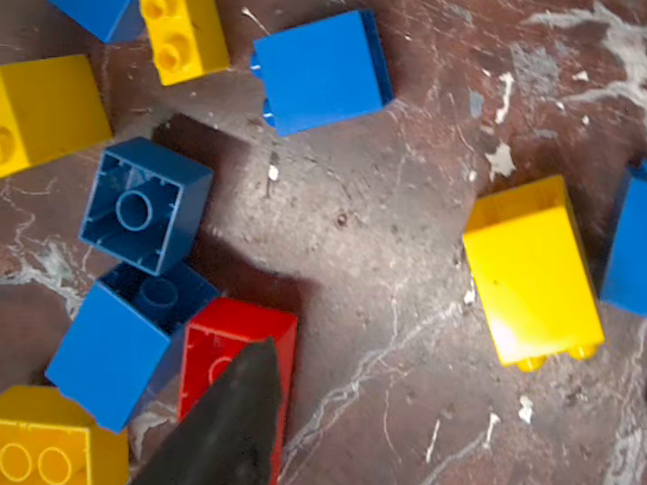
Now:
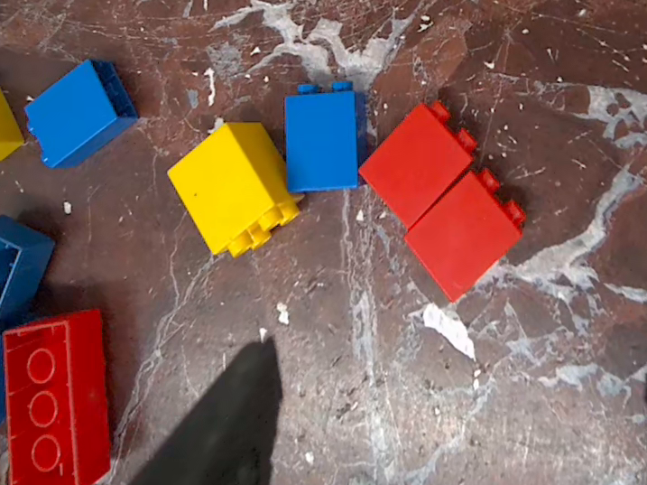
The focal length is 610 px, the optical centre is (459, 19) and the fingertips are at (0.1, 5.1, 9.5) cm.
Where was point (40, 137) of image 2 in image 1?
[268, 88]
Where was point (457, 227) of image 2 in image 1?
out of view
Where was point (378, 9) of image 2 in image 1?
out of view
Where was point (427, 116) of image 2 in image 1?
out of view
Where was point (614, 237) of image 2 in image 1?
out of view
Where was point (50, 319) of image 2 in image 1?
[243, 316]
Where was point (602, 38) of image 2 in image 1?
out of view
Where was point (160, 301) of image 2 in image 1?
[368, 329]
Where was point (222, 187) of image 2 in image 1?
[535, 284]
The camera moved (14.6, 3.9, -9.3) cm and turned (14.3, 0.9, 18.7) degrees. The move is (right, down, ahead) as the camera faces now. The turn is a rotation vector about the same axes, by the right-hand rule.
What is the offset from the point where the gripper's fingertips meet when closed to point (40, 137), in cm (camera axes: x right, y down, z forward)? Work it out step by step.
In image 1: (268, 88)
Lens distortion: small
Without the rotation = (268, 88) rotated by (-14.3, -0.9, -18.7) degrees = (304, 314)
Disparity in x = 304 - 40 = 264 px
Pixels from centre = 304 - 459 = -155 px
Depth = (focal length * move right - pixels from centre * move ahead) / disparity = (610 * 14.6 - (-155) * (-9.3)) / 264 = (8906 - 1441.5) / 264 = 7464.5 / 264 = 28.3 cm
Right of the camera ~ -19.5 cm
Down from the camera ~ 5.1 cm
Offset = (right, down, depth) - fingertips = (-19.5, 5.1, 28.3) - (0.1, 5.1, 9.5) = (-19.6, 0.0, 18.8) cm
Between the fingers? no
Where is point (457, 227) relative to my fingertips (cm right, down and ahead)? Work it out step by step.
In image 1: out of view, so can't triangulate
Estimated depth ~ 24.8 cm
Right of the camera ~ -0.1 cm
Down from the camera ~ 7.9 cm
Offset = (right, down, depth) - fingertips = (-0.1, 7.9, 24.8) - (0.1, 5.1, 9.5) = (-0.2, 2.8, 15.3) cm
Between the fingers? no
